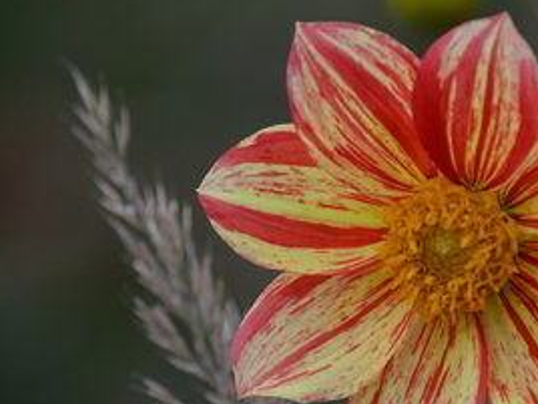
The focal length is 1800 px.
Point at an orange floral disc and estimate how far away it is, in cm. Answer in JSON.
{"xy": [450, 248], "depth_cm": 30.8}
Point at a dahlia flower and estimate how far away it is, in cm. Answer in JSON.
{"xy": [452, 244], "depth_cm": 30.9}
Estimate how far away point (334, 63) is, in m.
0.300
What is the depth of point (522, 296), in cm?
30.9
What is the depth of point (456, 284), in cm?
30.8
